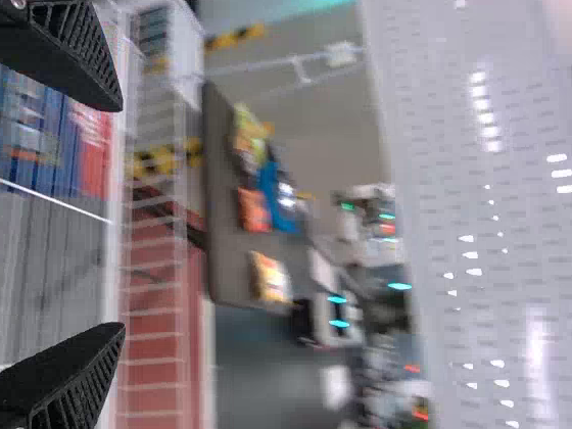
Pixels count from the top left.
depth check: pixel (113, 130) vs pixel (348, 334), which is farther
It would be pixel (348, 334).
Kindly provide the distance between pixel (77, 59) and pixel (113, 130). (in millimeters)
The distance is about 459 mm.
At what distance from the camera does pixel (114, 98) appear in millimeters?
147 mm from the camera.
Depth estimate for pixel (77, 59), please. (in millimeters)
Depth: 119 mm.
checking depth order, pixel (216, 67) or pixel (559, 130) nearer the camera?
Pixel (559, 130), it seems.
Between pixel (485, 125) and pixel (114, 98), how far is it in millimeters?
The distance is about 370 mm.
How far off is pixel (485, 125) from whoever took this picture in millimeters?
That's 402 mm.
